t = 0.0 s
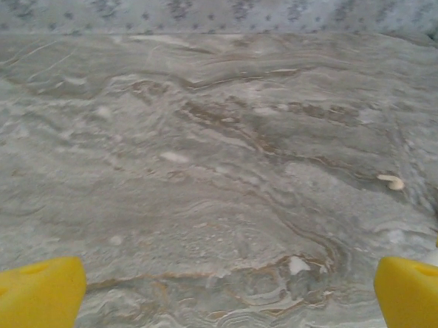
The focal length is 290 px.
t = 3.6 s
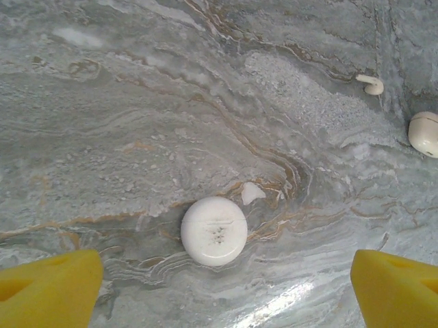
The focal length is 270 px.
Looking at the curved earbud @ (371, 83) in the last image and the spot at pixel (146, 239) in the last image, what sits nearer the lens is the spot at pixel (146, 239) in the last image.
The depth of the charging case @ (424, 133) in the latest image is 27.9cm.
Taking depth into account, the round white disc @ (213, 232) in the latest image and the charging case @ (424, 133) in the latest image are 25.2cm apart.
